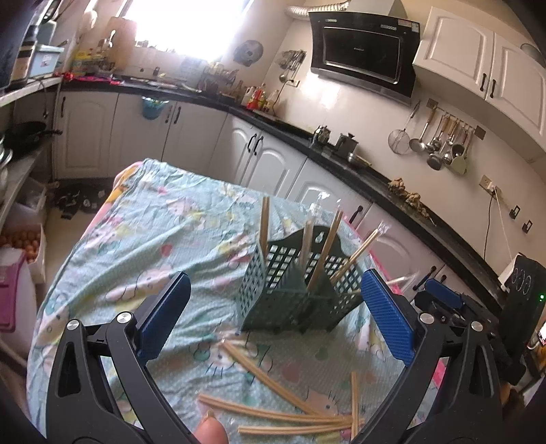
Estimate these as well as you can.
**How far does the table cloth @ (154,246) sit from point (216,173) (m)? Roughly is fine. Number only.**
1.32

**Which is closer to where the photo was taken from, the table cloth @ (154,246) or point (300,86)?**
table cloth @ (154,246)

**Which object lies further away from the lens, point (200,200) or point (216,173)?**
point (216,173)

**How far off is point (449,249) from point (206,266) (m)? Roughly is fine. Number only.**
0.77

